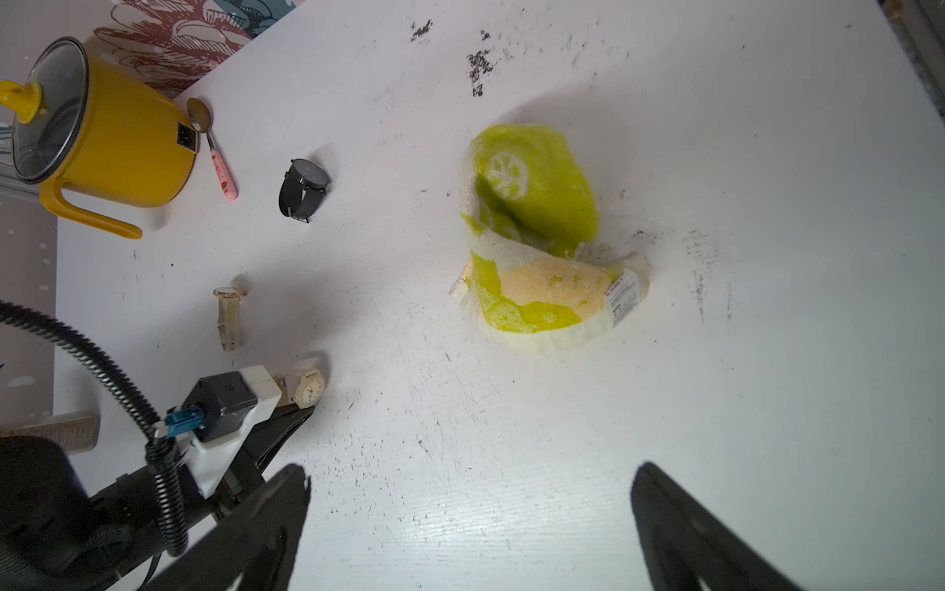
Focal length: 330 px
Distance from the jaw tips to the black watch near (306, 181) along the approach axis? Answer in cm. roughly 31.1 cm
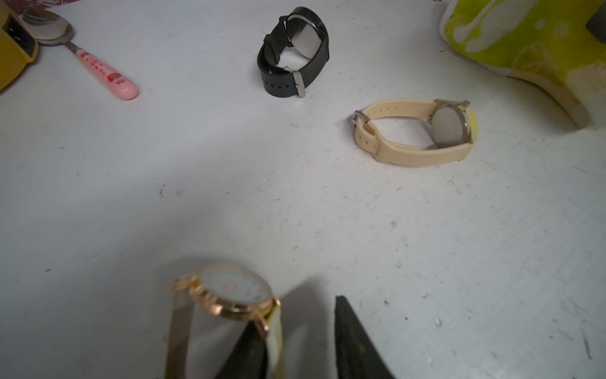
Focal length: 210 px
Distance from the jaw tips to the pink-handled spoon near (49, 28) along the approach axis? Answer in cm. roughly 18.9 cm
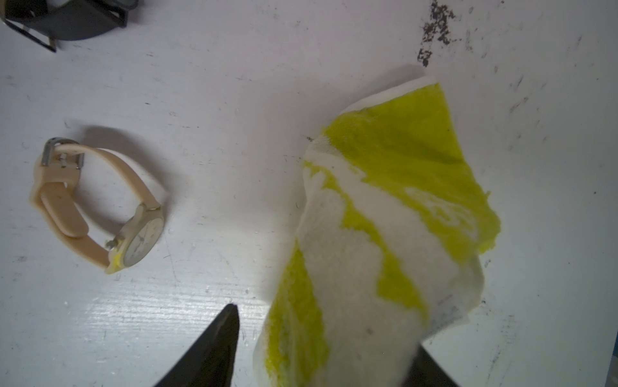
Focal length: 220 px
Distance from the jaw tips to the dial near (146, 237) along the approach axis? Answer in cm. roughly 3.8 cm
